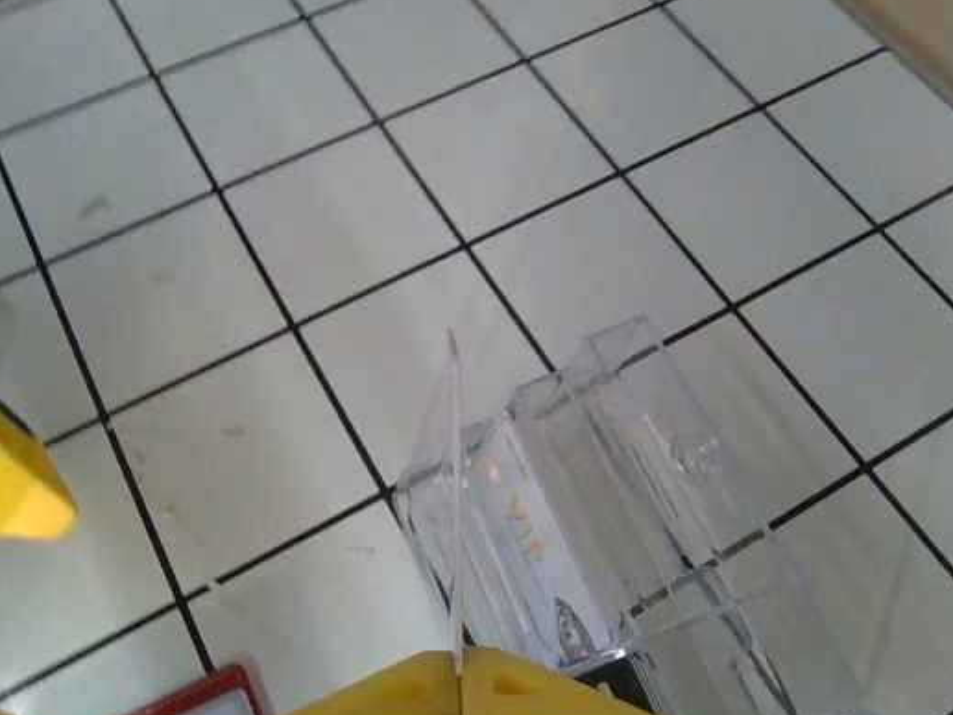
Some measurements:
<question>Gripper needs to go left or right to reach the VIP card @ (519, 525)?</question>
<answer>right</answer>
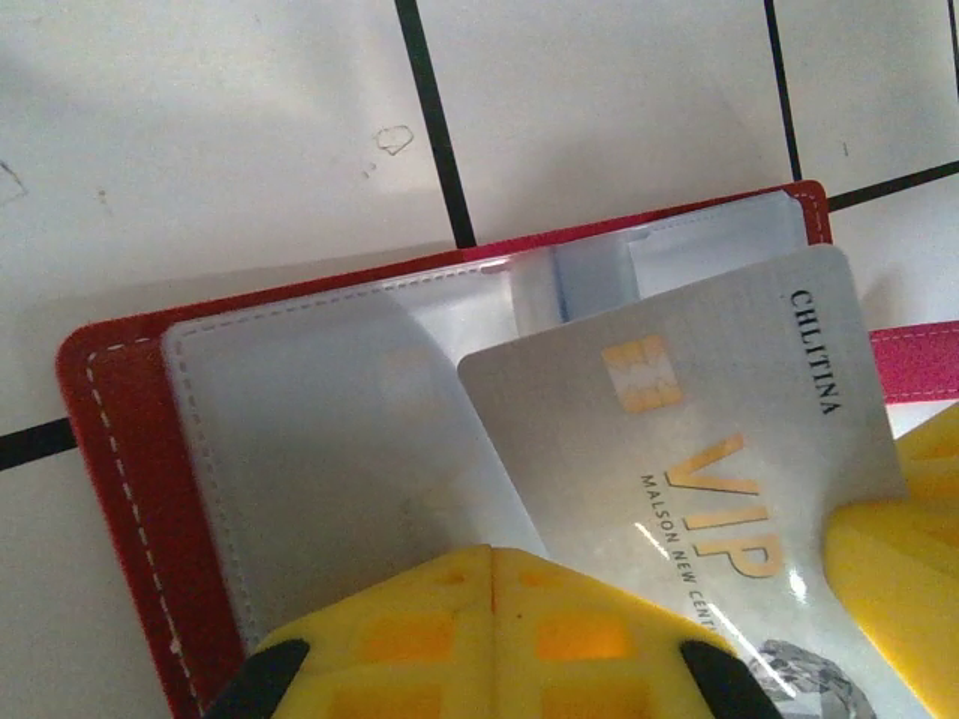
<question>Gripper needs to go left or right to reach the small red leather-look card holder @ (117, 450)?</question>
<answer>left</answer>
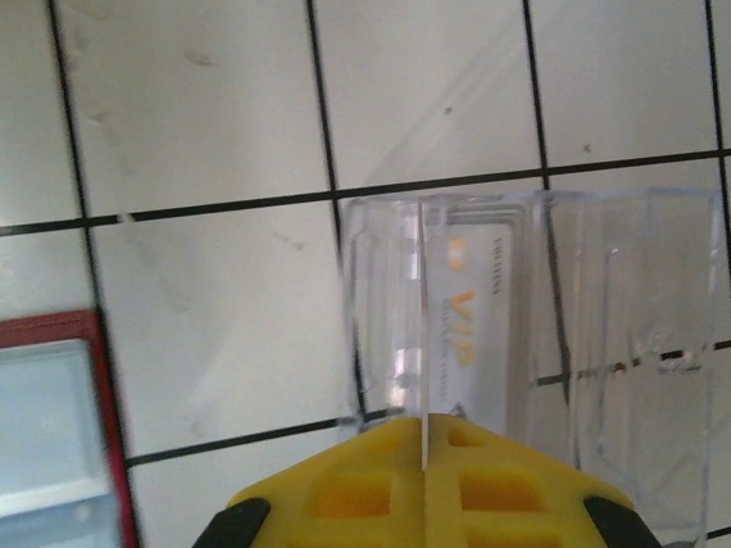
<question>Gripper needs to go left or right to reach the VIP card @ (467, 327)?</question>
<answer>right</answer>
